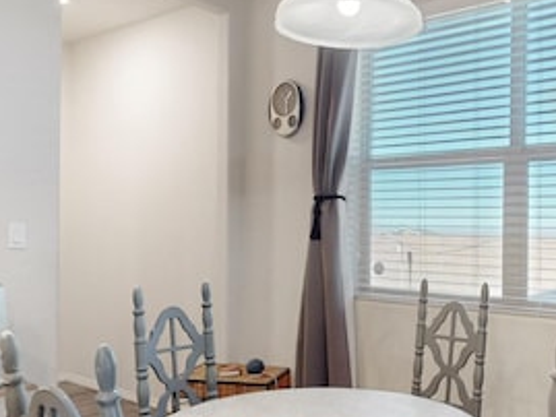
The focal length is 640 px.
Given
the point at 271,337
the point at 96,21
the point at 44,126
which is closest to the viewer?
the point at 44,126

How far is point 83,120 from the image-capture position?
200 inches

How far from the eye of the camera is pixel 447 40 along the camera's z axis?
319 cm

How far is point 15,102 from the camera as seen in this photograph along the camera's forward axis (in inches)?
113

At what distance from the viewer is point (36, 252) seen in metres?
2.95

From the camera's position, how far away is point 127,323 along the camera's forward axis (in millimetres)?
4585

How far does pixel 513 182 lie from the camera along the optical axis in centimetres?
295

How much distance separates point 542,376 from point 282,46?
2310mm

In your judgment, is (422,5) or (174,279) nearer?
(422,5)

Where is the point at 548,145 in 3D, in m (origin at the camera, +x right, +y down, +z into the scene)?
(1.21, -0.28, 2.85)

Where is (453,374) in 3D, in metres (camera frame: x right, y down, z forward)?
(0.69, 0.66, 2.48)

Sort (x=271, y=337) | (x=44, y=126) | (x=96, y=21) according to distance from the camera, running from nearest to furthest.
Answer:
(x=44, y=126) < (x=271, y=337) < (x=96, y=21)

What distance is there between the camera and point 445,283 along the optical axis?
10.3ft

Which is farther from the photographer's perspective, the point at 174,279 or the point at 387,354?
the point at 174,279

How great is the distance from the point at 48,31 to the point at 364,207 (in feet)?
5.99

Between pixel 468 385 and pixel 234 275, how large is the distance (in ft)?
5.17

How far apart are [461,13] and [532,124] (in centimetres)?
67

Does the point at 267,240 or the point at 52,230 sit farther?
the point at 267,240

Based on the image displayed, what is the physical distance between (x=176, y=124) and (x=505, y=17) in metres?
2.21

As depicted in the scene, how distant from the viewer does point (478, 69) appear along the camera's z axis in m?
3.08

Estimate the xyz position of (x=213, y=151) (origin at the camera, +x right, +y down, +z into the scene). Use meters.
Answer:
(-0.41, -0.36, 4.04)

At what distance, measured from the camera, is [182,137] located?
4.26 meters

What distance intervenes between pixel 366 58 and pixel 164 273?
1.98 metres
